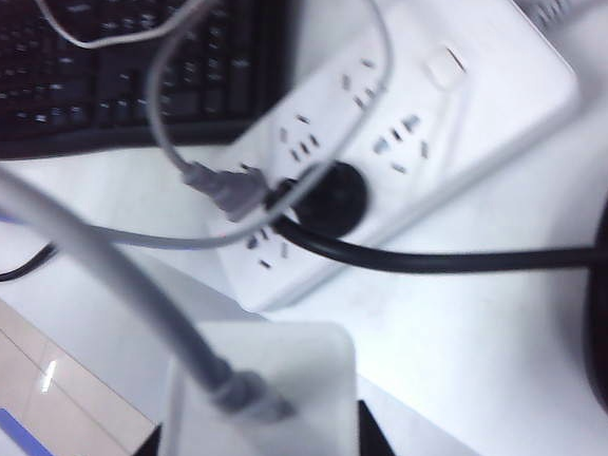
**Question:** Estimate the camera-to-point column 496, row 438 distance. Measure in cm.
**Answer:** 20.7

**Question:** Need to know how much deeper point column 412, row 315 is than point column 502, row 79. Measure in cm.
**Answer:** 3.4

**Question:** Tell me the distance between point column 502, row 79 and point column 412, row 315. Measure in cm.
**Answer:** 11.4

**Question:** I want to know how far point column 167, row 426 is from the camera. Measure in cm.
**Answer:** 8.0

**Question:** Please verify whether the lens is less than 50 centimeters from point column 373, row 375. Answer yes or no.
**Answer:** Yes

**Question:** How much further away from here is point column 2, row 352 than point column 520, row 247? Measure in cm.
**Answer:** 202.4

